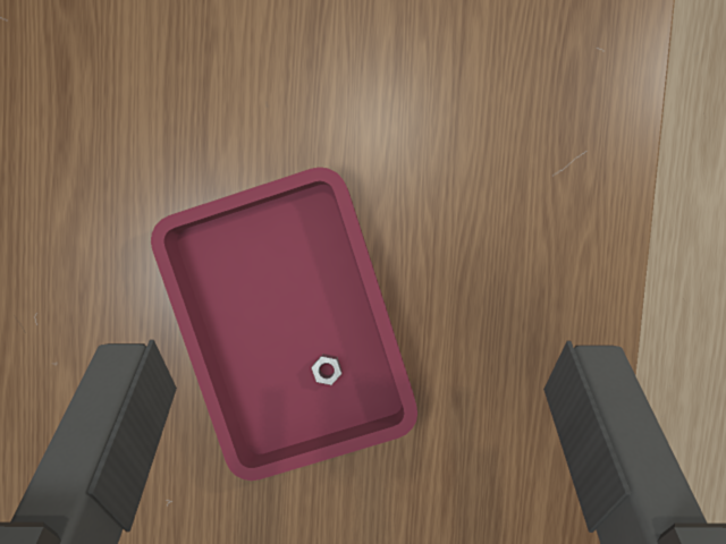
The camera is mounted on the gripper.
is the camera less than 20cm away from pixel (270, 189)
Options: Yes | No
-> No
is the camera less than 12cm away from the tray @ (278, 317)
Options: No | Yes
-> No
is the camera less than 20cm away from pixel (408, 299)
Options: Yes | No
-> No
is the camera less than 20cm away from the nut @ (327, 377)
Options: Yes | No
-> No
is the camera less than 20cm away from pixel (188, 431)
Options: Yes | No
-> No
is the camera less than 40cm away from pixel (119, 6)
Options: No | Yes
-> Yes
